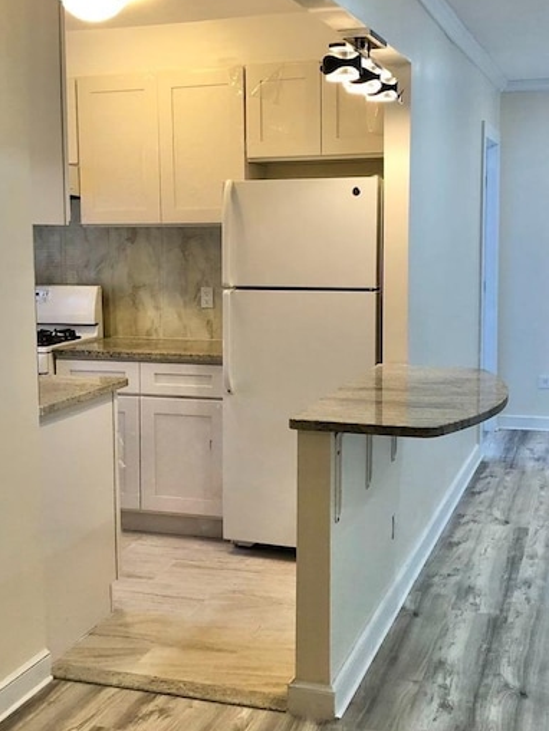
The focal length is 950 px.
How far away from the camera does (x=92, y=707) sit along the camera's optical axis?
2828mm

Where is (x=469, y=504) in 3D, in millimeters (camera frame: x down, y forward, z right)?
(740, 5096, 1035)

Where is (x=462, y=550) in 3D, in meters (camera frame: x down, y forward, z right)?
(0.84, 4.33, 0.85)

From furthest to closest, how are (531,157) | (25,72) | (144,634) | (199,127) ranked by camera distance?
(531,157)
(199,127)
(144,634)
(25,72)

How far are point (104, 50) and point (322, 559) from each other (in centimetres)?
310

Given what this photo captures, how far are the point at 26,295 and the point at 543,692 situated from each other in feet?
6.51

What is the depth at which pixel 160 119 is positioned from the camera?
4504 mm

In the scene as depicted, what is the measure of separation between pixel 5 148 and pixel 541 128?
496cm

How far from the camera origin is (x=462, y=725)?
9.05ft

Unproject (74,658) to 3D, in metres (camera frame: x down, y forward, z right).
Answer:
(0.98, 3.19, -0.67)

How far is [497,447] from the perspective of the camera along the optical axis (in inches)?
255

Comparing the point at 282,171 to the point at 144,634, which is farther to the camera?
the point at 282,171

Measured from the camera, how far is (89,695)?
2.90m

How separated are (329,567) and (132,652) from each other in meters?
0.90

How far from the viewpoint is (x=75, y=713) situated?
279 cm

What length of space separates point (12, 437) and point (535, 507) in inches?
125

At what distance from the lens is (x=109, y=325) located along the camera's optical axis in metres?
5.17

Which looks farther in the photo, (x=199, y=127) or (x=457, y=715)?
(x=199, y=127)

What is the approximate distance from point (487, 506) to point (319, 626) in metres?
2.52

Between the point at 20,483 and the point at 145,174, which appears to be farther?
the point at 145,174

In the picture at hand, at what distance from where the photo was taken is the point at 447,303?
481 centimetres

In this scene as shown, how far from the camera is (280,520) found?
4279mm

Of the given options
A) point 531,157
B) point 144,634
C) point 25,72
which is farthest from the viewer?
point 531,157
